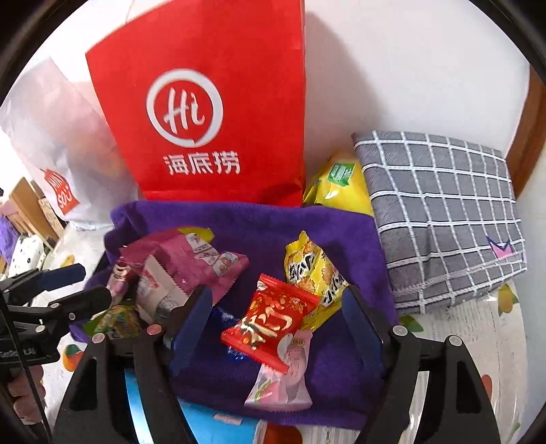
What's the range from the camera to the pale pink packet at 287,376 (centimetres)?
~12.9 cm.
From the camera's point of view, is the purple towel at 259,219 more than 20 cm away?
Yes.
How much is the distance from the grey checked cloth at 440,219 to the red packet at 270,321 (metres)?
~0.230 m.
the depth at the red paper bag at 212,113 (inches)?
~6.4 in.
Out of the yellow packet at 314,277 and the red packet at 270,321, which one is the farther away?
The yellow packet.
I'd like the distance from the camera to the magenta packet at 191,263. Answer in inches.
~6.8 in.
